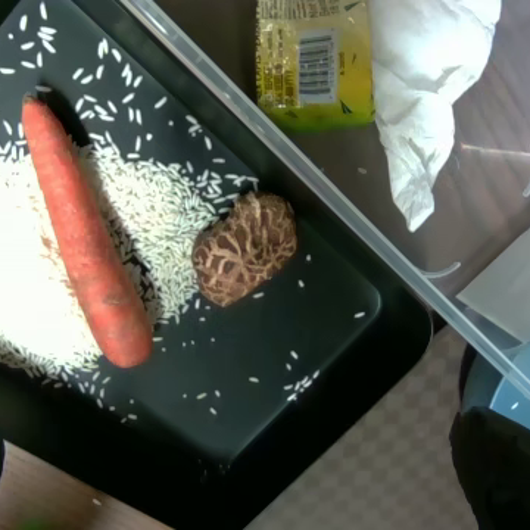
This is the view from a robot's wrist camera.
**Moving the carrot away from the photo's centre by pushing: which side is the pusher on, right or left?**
right

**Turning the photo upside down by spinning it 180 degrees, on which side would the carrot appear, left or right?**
right

